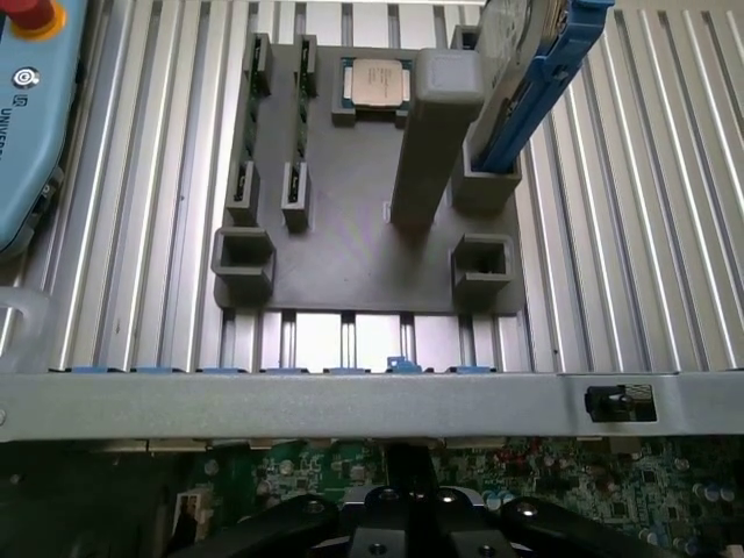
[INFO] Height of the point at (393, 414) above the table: 17 cm
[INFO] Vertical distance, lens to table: 29 cm
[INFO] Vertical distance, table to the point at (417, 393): 17 cm
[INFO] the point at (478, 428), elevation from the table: 17 cm
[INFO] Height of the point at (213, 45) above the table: 0 cm
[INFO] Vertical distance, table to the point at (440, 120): 13 cm
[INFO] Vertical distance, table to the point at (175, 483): 2 cm
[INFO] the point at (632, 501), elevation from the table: 2 cm
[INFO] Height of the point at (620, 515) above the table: 2 cm
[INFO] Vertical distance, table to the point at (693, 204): 0 cm
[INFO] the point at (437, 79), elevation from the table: 14 cm
